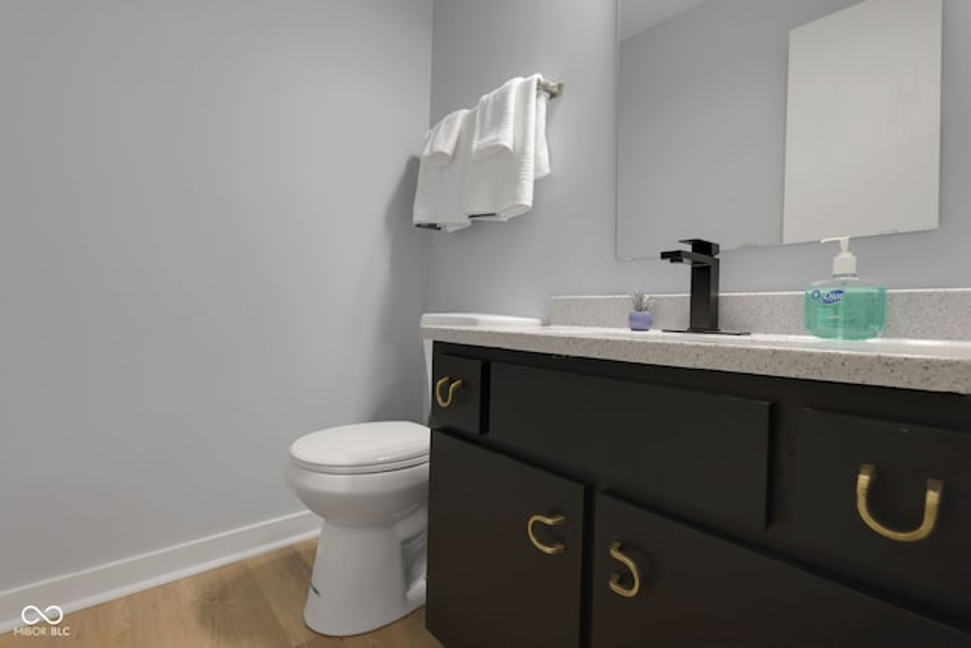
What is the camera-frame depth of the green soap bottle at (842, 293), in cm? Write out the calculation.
Opposite edges: (845, 237), (845, 340)
Real size parallel to the image plane ≈ 16.9 cm
Apparent size = 340 - 237 = 103 px
Focal length ≈ 460 px
Distance from the camera = focal length × real size / apparent size = 460 × 16.9 / 103 = 75.5 cm
